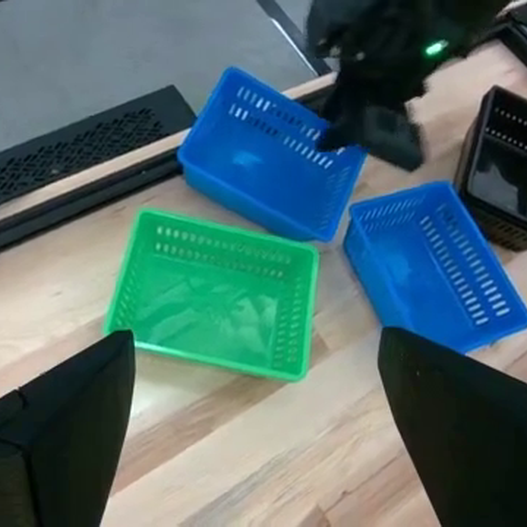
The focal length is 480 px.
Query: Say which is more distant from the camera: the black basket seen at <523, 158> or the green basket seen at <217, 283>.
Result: black basket
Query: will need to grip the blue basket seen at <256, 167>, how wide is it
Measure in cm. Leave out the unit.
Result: 16
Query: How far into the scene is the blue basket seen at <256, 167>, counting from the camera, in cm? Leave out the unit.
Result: 49
